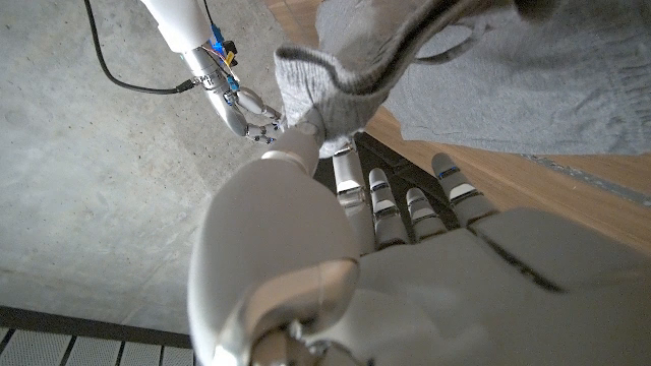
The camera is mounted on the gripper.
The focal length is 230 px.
Input: Ranking pixel column 358, row 140 and pixel column 115, row 329 by distance from the camera, which comes out farther?
Output: pixel column 115, row 329
Input: Ranking pixel column 491, row 140 and pixel column 410, row 120 by distance from the camera, which comes out farther?
Output: pixel column 410, row 120
Input: Ranking pixel column 561, row 197 and pixel column 137, row 257 by distance from the camera, which comes out farther?
Output: pixel column 137, row 257
Input: Distance from camera to pixel column 183, row 75: does it exceed 110 centimetres?
Output: nope
